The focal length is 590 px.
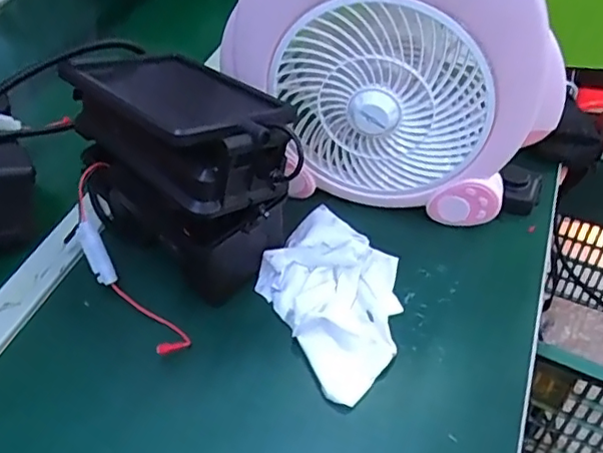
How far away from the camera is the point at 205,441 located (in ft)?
1.38

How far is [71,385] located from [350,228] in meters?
0.27

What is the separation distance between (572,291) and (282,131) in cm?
99.4

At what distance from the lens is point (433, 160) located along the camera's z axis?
0.50 metres

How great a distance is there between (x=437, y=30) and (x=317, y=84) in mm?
107

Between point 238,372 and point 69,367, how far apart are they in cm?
13.5

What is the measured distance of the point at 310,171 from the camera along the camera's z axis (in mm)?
555

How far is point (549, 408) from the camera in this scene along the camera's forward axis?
899 millimetres

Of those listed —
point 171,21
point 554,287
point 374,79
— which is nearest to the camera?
point 374,79

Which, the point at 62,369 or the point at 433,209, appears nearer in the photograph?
the point at 62,369

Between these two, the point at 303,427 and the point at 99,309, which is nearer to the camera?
the point at 303,427

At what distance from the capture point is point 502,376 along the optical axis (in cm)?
44.8

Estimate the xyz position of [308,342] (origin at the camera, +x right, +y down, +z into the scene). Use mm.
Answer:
(5, 91, 460)

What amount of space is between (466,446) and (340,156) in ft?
0.85

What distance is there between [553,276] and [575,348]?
0.15 m

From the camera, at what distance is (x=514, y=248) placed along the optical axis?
534mm

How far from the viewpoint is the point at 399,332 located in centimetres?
47.1

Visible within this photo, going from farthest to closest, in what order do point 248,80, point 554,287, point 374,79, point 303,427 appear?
point 554,287 > point 248,80 > point 374,79 > point 303,427

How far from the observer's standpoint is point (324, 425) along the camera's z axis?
1.392 ft

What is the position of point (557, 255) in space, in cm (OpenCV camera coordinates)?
(50.9, 5.7, 116.7)

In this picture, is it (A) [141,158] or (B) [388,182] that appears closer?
(A) [141,158]

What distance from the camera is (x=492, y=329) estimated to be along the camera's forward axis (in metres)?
0.48

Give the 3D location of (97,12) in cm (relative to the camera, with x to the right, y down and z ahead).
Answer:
(-36.4, -38.1, 104.6)
